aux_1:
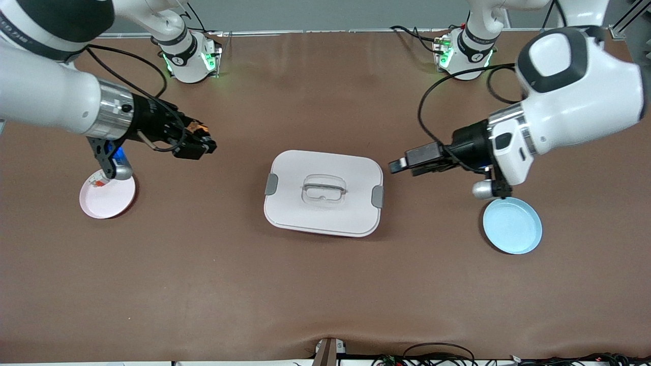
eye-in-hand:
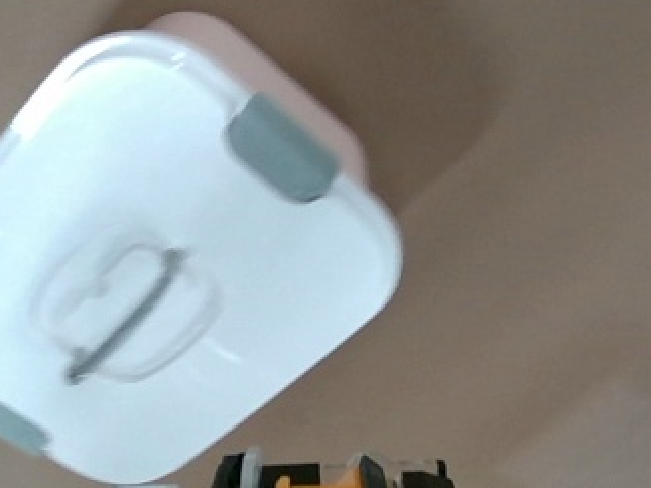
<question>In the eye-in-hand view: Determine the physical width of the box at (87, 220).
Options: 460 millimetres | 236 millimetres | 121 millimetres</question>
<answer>236 millimetres</answer>
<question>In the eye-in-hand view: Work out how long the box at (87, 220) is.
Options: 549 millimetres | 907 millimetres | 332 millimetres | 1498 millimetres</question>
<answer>332 millimetres</answer>
